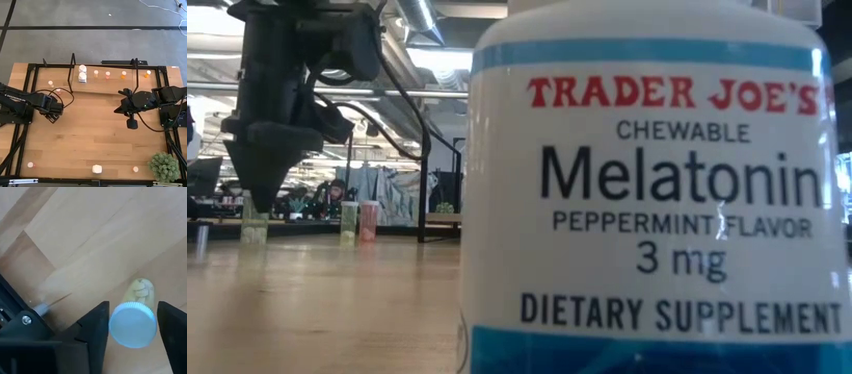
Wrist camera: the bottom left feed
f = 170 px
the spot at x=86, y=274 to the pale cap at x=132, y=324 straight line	7.0 cm
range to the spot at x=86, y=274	14.3 cm
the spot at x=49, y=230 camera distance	14.2 cm
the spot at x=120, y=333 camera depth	8.7 cm
